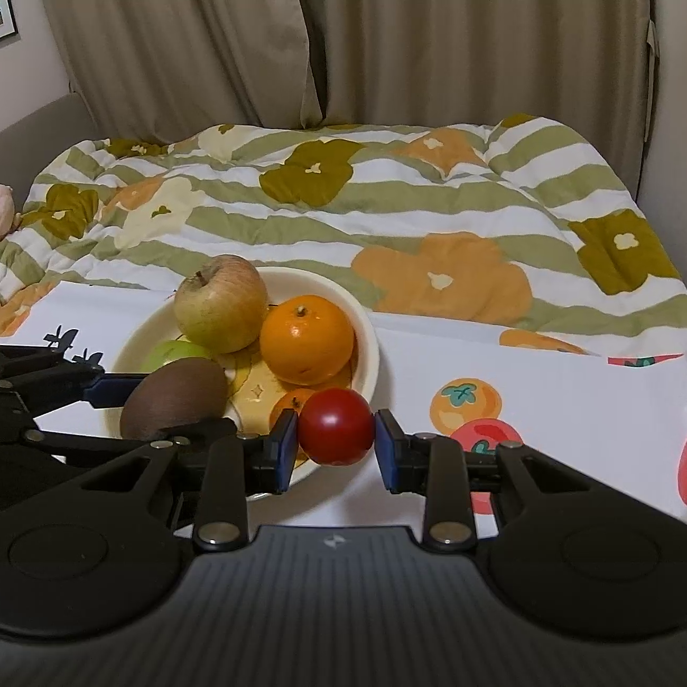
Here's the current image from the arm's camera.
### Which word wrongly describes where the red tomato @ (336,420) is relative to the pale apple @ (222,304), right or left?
left

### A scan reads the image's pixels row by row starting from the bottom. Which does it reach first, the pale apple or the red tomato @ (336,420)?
the red tomato

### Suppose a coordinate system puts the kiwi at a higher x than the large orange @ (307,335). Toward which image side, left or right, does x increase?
left

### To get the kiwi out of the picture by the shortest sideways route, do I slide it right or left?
left

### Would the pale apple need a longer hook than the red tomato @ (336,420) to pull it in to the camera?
yes

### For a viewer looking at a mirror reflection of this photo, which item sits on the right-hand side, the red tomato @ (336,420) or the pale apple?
the pale apple

